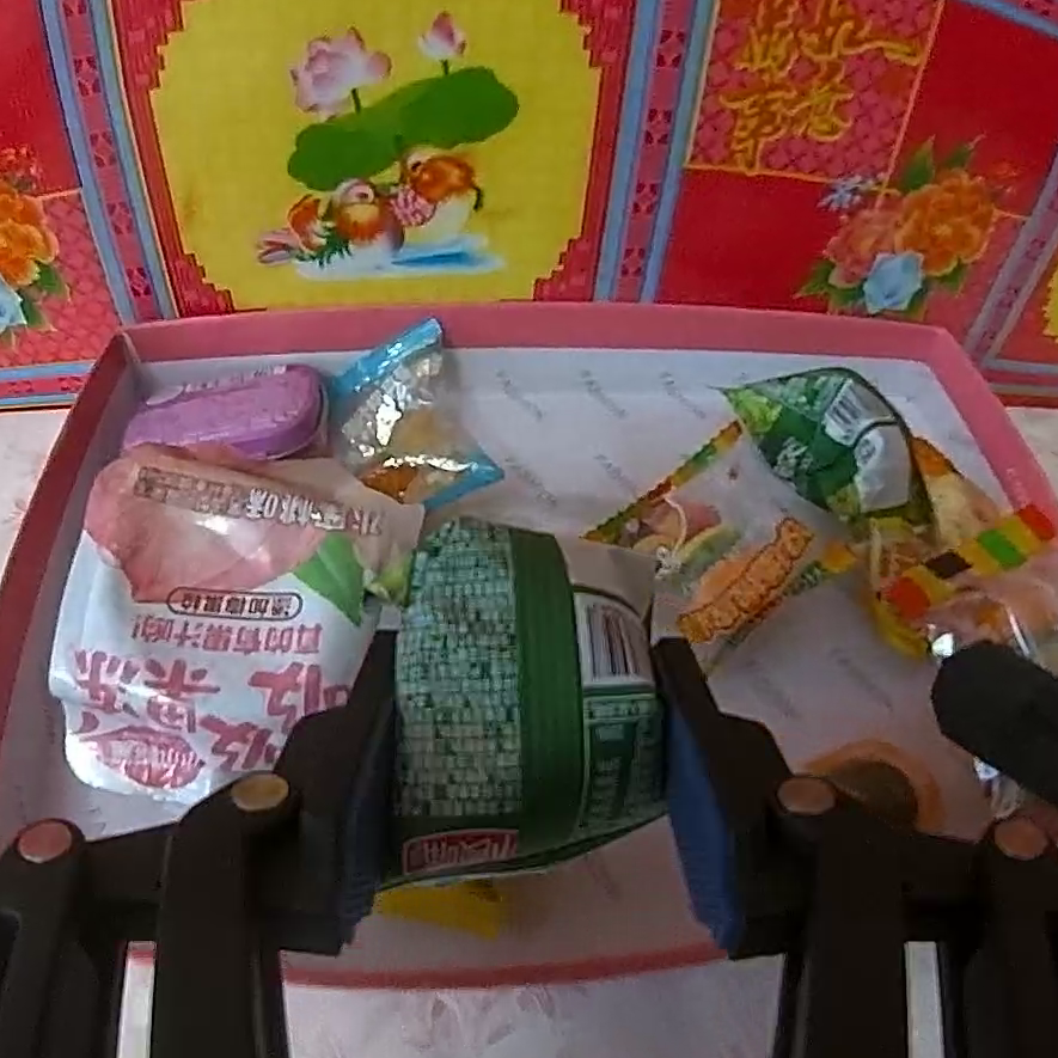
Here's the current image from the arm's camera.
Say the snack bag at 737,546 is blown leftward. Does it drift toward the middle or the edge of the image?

the middle

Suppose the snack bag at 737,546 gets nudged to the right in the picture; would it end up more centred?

no

